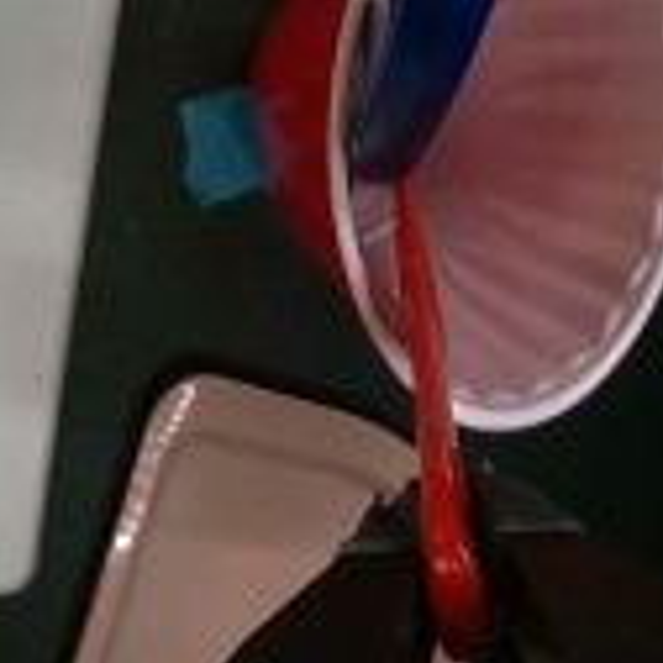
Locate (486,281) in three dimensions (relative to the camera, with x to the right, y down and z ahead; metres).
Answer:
(0.044, -0.011, 0.233)

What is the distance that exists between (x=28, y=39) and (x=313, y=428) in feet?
0.392

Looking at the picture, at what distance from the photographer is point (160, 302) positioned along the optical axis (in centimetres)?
25.8

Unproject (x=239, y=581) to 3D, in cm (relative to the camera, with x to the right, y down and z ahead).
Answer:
(-3.1, 6.4, 28.1)

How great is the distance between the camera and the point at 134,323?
0.839ft

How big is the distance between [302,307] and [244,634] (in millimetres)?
87

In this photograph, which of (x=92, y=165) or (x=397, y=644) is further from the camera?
(x=92, y=165)

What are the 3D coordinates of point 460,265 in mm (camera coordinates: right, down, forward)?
(38, -14, 243)

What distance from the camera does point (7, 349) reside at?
241 millimetres

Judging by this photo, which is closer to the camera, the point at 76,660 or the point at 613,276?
the point at 613,276

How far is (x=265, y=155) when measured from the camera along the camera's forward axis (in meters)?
0.242

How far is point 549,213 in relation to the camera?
0.228 metres

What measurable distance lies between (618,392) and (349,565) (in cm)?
27.2

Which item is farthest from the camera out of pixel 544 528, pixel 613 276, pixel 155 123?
pixel 155 123

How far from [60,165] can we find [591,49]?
146 mm

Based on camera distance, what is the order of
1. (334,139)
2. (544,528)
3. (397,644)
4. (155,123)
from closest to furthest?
1. (397,644)
2. (544,528)
3. (334,139)
4. (155,123)

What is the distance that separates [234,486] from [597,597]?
0.194 meters

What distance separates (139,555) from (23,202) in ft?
0.286

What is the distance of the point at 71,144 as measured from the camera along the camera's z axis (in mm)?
240

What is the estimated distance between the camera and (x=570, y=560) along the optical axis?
0.332 feet

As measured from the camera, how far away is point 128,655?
27.0cm

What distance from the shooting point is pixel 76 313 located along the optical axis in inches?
9.77
